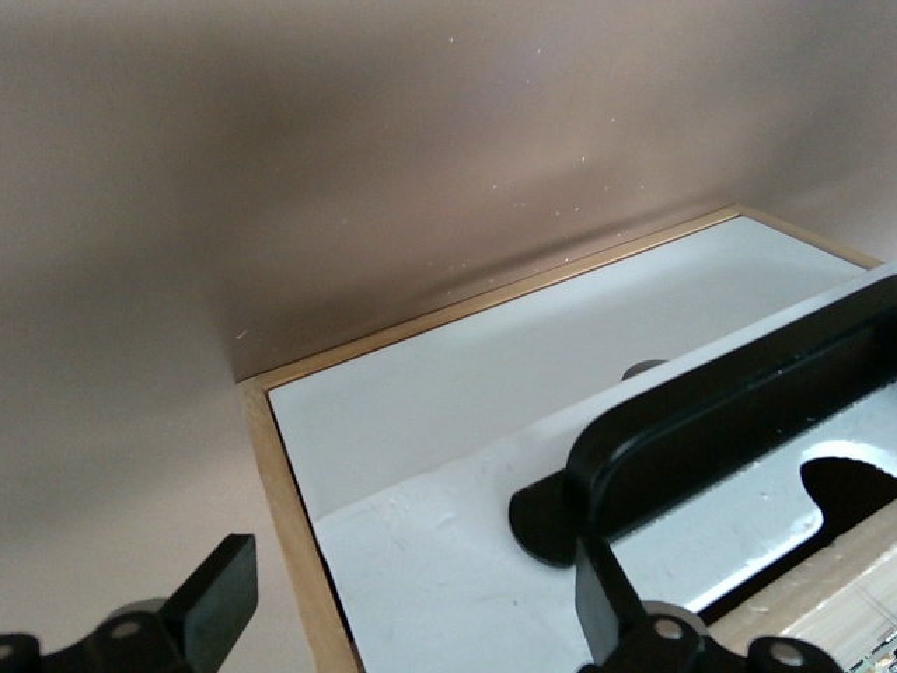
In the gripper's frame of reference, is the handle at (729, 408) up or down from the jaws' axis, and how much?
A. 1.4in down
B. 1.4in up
B
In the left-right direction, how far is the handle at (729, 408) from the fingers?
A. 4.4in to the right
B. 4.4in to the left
A
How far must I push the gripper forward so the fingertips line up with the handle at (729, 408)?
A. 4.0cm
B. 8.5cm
A
